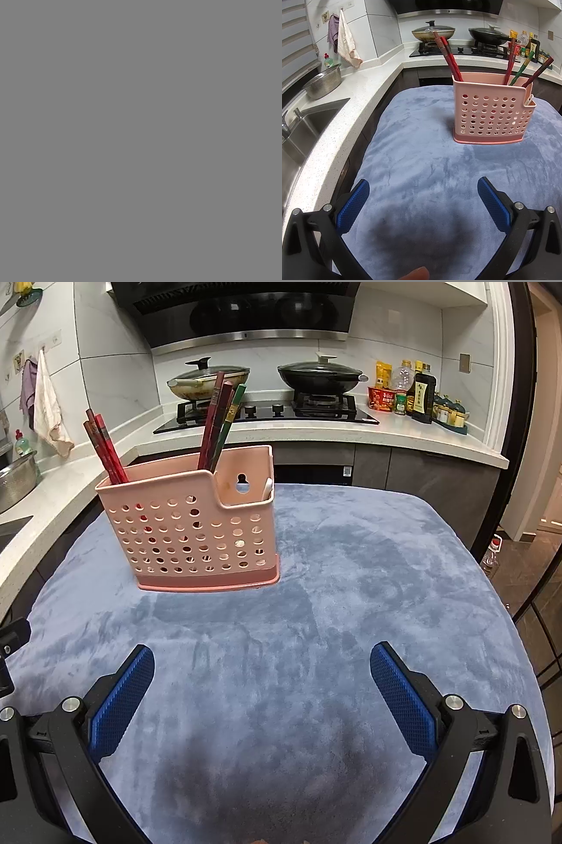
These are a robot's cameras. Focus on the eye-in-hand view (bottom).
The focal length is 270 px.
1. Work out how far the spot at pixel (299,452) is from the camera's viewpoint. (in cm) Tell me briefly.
74.8 cm or so.
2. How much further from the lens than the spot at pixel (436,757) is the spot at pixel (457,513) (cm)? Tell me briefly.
Close to 82.8 cm.
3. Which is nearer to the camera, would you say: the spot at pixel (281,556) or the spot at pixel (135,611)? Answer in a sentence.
I'd say the spot at pixel (135,611).
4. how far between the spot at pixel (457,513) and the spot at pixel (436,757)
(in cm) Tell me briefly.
108.2 cm
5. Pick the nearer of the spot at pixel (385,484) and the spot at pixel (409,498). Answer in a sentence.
The spot at pixel (409,498) sits closer.
